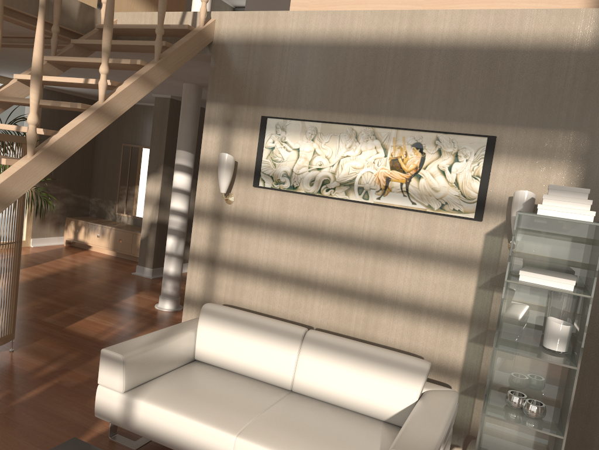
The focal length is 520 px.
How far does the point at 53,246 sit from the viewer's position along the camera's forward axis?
26.5 feet

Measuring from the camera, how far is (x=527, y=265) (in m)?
2.65

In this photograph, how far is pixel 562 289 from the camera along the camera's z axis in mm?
2317

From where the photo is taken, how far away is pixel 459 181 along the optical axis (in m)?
3.03

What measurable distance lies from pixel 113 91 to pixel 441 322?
2372mm

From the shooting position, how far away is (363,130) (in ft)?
10.7

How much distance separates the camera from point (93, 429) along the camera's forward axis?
3.05 meters

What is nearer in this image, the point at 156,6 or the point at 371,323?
the point at 371,323

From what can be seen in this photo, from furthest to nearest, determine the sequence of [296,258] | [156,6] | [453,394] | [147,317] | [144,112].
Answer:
[144,112] → [156,6] → [147,317] → [296,258] → [453,394]

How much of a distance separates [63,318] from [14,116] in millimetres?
3870

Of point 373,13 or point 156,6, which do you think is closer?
point 373,13

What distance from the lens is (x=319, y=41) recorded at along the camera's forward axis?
338 centimetres

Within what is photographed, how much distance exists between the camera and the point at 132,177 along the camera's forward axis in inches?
329

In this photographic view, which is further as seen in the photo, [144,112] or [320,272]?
[144,112]

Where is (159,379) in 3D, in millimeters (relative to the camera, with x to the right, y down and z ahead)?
(-789, 872, 2922)

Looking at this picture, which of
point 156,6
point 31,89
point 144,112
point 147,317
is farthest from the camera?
point 144,112

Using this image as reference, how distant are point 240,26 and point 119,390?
8.15 ft

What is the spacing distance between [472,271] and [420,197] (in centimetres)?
53

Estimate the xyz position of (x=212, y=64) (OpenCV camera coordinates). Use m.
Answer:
(-0.63, -1.15, 3.74)

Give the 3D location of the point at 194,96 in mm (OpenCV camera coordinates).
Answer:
(-1088, -1324, 5374)

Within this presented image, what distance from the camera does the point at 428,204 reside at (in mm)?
3114

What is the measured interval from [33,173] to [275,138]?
1532 millimetres

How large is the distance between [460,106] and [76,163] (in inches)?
277
